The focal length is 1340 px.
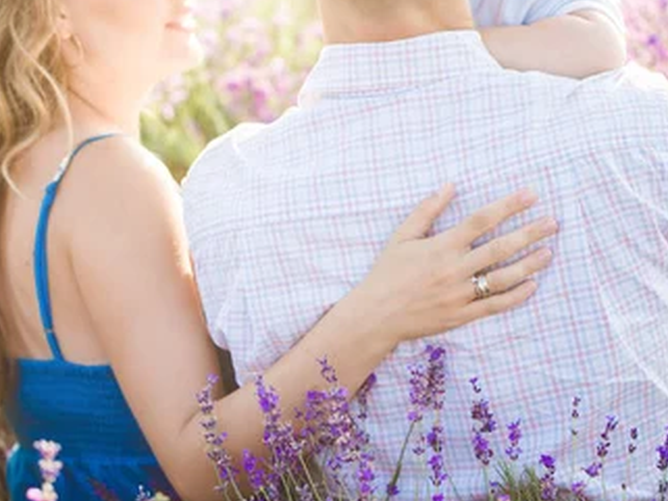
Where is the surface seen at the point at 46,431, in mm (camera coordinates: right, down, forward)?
(-650, 410, 2995)

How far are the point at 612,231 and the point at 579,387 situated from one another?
11.0 inches

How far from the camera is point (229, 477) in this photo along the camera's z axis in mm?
2325

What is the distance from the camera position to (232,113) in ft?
17.3

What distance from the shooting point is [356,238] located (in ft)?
7.79

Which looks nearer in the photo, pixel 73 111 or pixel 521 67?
pixel 521 67

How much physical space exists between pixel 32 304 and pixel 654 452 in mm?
1345

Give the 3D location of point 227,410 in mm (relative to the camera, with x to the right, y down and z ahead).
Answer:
(-201, 304, 2526)

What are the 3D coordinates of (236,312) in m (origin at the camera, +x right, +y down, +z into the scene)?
(-0.18, 0.12, 2.49)

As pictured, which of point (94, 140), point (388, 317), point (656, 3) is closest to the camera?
point (388, 317)

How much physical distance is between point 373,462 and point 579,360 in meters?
0.45

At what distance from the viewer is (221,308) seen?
2511 millimetres

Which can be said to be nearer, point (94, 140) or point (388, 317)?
point (388, 317)

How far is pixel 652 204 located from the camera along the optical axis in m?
2.25

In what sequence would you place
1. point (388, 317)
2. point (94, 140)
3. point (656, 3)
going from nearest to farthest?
point (388, 317), point (94, 140), point (656, 3)

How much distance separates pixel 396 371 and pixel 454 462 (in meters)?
0.20

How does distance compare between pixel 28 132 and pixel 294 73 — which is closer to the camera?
pixel 28 132

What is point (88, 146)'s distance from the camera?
112 inches

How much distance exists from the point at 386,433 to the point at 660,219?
64cm

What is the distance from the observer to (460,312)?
7.57 feet

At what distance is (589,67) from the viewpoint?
2.44 metres

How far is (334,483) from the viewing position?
2.48 m

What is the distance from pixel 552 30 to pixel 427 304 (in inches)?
23.1
